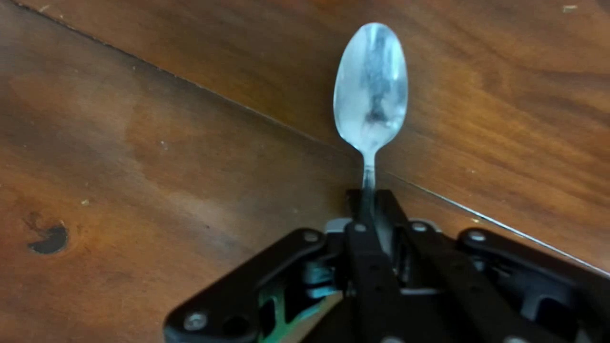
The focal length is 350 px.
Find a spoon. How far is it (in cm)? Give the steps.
Location: (371, 85)
Edges: (335, 119), (400, 127)
Size in pixels = √((400 − 335)² + (127 − 119)²) = 65 px
True size ≈ 3.0 cm
Depth = focal length × true size ÷ size in pixels = 350 × 3.0 ÷ 65 = 16.2 cm
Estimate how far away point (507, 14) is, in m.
0.17
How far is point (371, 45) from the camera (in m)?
0.15
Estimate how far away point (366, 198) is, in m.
0.16
